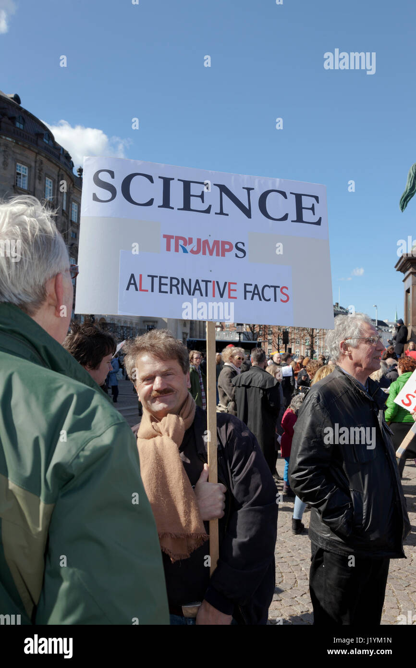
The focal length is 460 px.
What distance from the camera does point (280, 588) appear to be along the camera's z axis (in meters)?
3.89

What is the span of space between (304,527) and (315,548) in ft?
9.06

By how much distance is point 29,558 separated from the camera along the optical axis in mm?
895

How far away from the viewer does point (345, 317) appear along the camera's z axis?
3061mm

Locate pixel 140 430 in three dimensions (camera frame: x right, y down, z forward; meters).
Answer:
(-0.30, 0.44, 2.08)

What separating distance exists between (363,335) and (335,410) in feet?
1.87

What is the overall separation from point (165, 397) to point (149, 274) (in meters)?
0.60

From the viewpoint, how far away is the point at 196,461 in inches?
80.4

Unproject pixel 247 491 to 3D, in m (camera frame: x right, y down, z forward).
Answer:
(0.17, 0.67, 1.94)

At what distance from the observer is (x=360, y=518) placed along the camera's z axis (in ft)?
7.88

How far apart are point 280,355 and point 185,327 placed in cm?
5380

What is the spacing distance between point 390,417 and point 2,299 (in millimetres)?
5779

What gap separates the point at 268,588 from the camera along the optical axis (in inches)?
77.5

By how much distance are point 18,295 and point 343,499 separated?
202 cm

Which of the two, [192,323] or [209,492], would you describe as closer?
[209,492]

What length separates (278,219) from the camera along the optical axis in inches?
97.0

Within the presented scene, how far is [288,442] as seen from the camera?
21.2 feet

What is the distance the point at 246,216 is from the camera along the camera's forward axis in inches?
94.7

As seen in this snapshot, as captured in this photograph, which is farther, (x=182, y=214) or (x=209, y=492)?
(x=182, y=214)

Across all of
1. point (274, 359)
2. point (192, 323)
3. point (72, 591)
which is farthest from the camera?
point (192, 323)

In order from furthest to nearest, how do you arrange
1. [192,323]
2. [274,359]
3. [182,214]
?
[192,323] → [274,359] → [182,214]

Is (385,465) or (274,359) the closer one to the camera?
(385,465)

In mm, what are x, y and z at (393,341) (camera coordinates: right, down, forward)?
(6733, 270, 16609)
